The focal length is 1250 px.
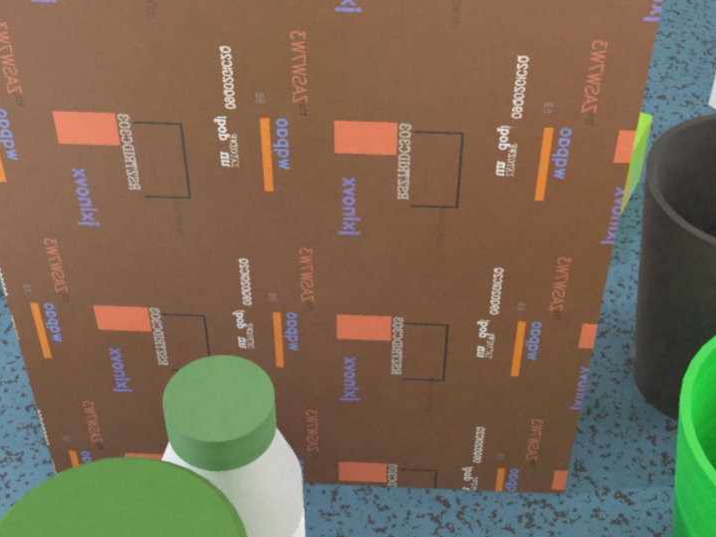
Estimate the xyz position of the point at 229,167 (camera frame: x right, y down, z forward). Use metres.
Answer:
(-0.037, -0.029, 0.362)

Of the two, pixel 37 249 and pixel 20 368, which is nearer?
pixel 37 249

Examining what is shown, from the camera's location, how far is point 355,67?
0.34 meters

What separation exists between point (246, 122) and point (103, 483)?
0.11 meters

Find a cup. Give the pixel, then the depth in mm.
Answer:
(693, 263), 425 mm

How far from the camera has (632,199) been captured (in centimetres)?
58.5

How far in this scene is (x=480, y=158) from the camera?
355 millimetres

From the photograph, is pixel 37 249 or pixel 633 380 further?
pixel 633 380

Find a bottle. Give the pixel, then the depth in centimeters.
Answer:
(239, 449), 33.2 centimeters

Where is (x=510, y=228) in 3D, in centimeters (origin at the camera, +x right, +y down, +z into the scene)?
(4.6, -1.2, 37.4)

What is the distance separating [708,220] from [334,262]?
178mm

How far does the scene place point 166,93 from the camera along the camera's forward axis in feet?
1.13

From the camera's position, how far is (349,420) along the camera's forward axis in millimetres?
442

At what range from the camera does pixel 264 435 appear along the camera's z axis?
0.34 metres

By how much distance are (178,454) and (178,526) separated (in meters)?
0.06

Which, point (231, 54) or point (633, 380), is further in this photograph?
point (633, 380)

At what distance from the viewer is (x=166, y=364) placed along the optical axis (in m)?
0.43

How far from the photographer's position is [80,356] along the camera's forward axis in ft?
1.40

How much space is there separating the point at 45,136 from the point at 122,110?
0.03 m
